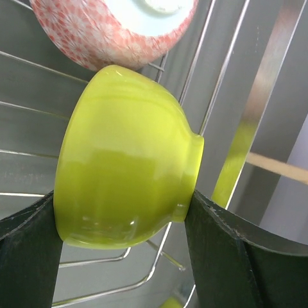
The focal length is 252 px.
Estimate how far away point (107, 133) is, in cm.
10.8
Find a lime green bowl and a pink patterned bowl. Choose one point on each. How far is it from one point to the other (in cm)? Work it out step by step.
Lime green bowl: pixel (126, 180), depth: about 11.0 cm
Pink patterned bowl: pixel (113, 28), depth: about 13.7 cm
Gap in the image plane: about 8.0 cm
Depth gap = 13.7 - 11.0 = 2.7 cm
Distance = sqrt(gap in the image plane^2 + depth gap^2) = sqrt(8.0^2 + 2.7^2) = 8.4 cm
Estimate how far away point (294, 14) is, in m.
0.149
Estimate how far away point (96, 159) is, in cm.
10.7
